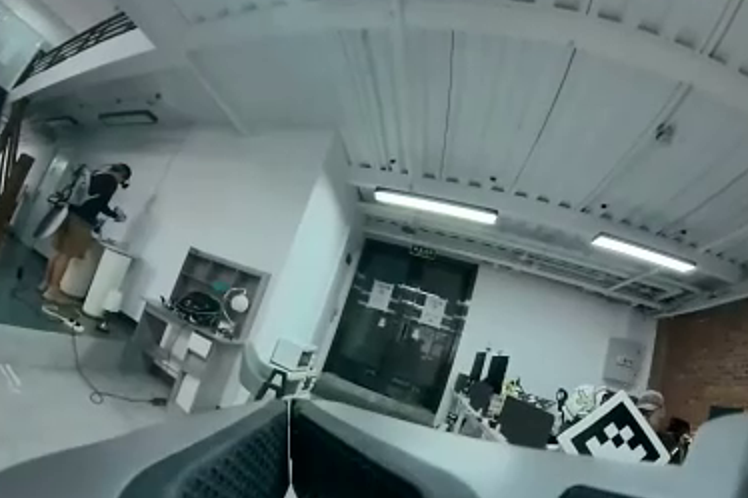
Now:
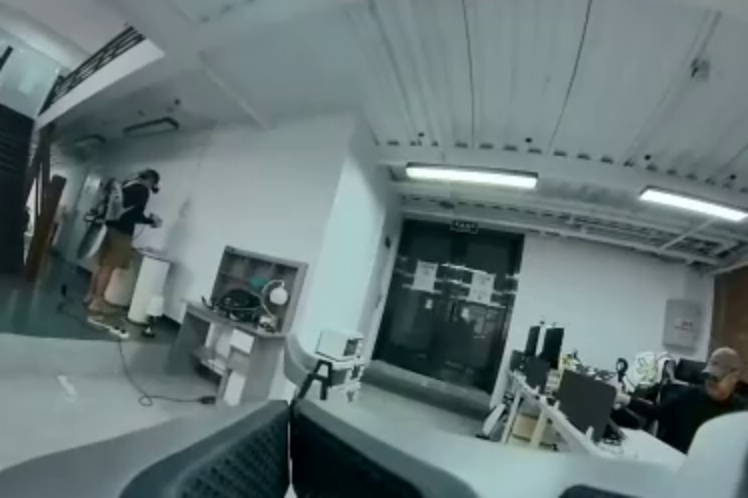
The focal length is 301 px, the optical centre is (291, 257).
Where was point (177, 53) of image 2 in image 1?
[166, 48]
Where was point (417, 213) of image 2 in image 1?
[378, 234]
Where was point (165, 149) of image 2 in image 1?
[138, 141]
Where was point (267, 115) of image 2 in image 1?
[246, 122]
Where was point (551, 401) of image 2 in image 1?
[492, 423]
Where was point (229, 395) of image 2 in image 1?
[181, 397]
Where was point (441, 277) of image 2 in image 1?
[396, 297]
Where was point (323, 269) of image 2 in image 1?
[285, 280]
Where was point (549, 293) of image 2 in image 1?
[497, 321]
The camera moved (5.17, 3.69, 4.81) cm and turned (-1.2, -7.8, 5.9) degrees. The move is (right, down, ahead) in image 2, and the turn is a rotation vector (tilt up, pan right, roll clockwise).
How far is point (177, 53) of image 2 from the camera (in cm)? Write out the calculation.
Same point in image 1: (166, 48)
Lens distortion: too large to triangulate
Depth by eye ≈ 231.0 cm
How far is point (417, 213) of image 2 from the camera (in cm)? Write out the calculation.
Same point in image 1: (378, 234)
Lens distortion: small
With the camera's turn undone = (378, 234) rotated by (1.2, 7.8, -5.9) degrees = (421, 215)
Parallax in x = 421 - 417 = 4 px, too small to triangulate
Depth by eye ≈ 484.9 cm
